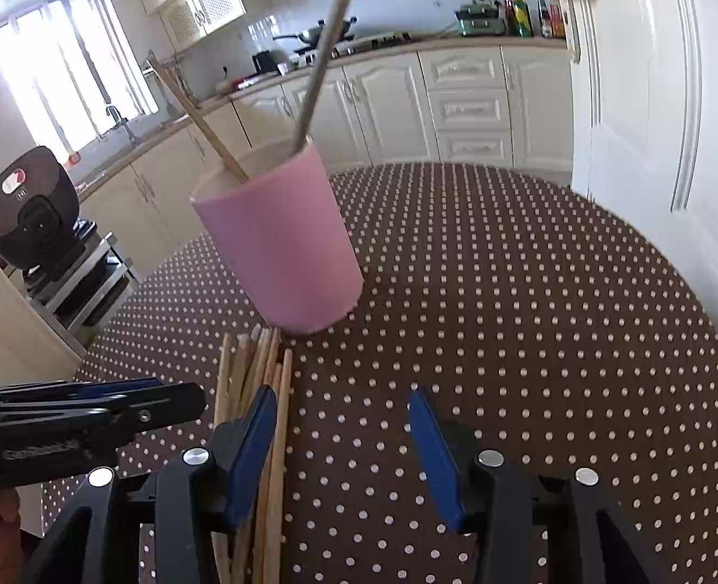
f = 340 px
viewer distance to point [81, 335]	24 inches
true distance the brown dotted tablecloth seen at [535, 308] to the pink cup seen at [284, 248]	6 inches
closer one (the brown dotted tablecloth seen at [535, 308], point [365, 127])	The brown dotted tablecloth seen at [535, 308]
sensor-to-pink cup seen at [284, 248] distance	7 inches
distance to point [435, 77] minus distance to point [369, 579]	44 inches
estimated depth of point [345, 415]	7 inches
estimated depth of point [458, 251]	9 inches
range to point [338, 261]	8 inches
